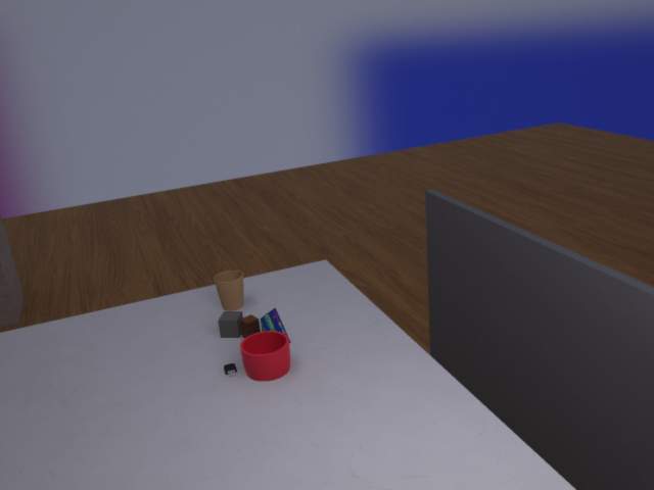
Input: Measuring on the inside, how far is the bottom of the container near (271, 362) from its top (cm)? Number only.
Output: 4.2
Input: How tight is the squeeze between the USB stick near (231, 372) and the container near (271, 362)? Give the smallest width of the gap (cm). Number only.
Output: 1.3
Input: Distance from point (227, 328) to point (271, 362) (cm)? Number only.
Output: 17.6
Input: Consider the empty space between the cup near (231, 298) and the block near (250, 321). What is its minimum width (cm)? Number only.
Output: 10.1
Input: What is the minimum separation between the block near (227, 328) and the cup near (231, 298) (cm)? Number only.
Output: 6.6
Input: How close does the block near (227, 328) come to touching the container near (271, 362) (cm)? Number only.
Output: 8.6
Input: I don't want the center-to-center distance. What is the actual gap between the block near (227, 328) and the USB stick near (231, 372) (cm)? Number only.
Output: 9.5
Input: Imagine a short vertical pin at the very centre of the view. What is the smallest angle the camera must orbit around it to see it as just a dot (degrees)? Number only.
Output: 69
